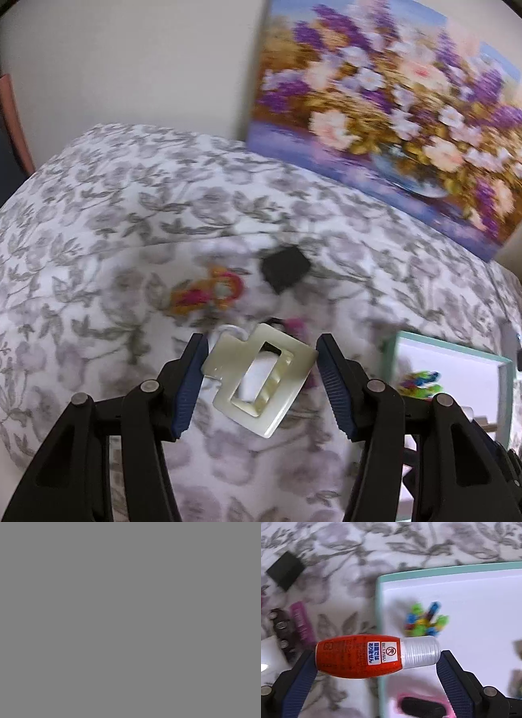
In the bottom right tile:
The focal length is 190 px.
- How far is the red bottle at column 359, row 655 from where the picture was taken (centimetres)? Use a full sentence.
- The red bottle at column 359, row 655 sits 10.3 centimetres from the camera.
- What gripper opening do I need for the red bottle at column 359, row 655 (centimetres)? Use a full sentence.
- The real width of the red bottle at column 359, row 655 is roughly 2.4 centimetres.
